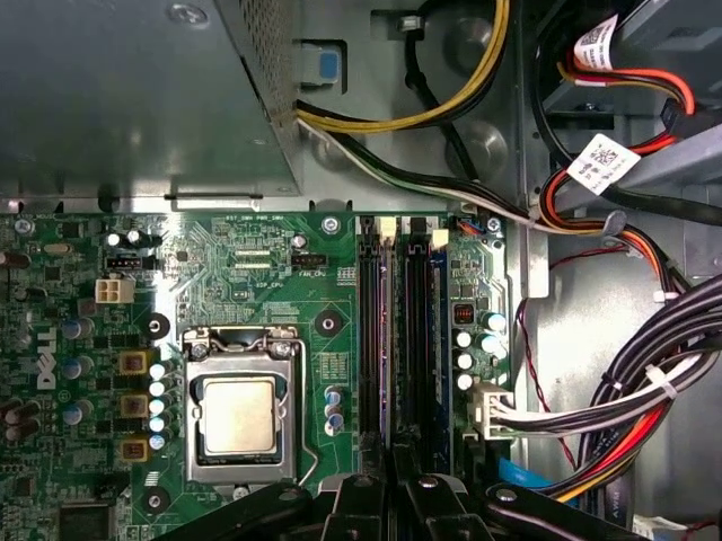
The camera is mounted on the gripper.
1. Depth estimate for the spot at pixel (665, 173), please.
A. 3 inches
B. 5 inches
B
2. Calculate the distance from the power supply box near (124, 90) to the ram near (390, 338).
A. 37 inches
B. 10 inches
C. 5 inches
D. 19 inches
C
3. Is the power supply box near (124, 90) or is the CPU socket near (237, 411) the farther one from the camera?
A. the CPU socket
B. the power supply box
A
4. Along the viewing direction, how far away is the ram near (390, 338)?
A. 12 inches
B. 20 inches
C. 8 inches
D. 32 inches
C
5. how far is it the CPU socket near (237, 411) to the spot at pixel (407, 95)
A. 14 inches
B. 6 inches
B
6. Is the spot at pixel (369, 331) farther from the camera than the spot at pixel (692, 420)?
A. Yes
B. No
B
